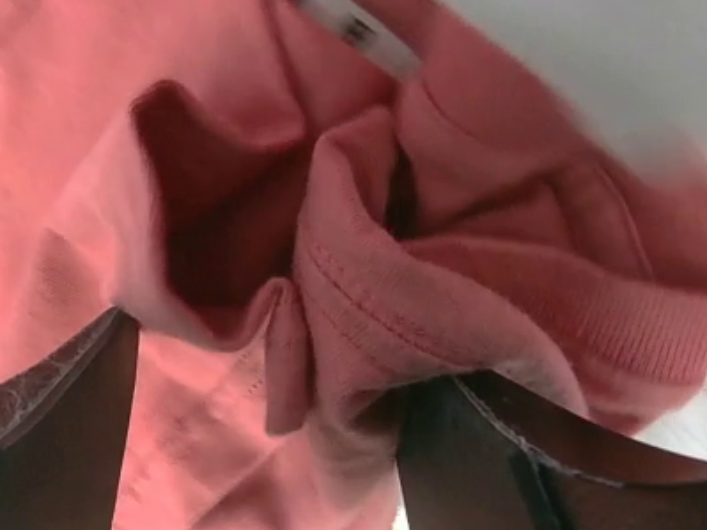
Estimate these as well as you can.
- camera depth of the cloth at [43, 100] (m): 0.182
- the cloth at [43, 100] left or right of hand: left
